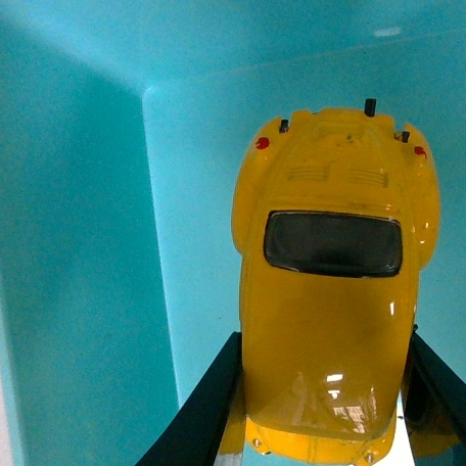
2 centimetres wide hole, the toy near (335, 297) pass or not no
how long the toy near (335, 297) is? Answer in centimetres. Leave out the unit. 7.9
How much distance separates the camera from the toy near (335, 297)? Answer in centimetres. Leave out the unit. 7.9
